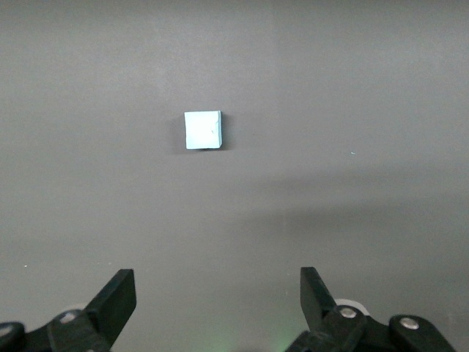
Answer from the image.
fingertips—the cube distance in cm? Just the number.
39
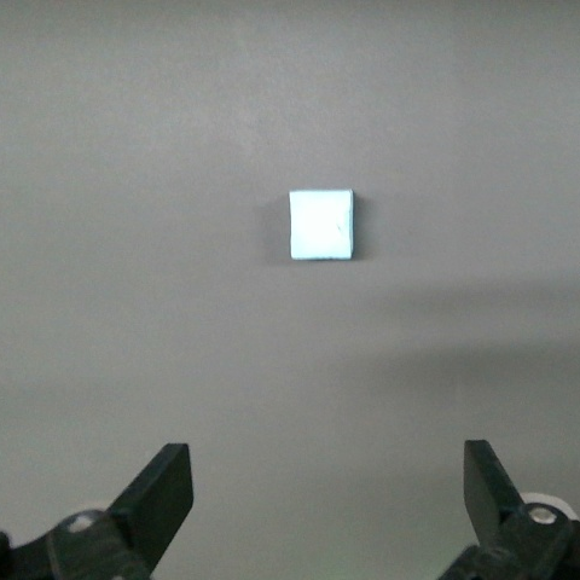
fingertips—the cube distance in cm? Just the number.
34
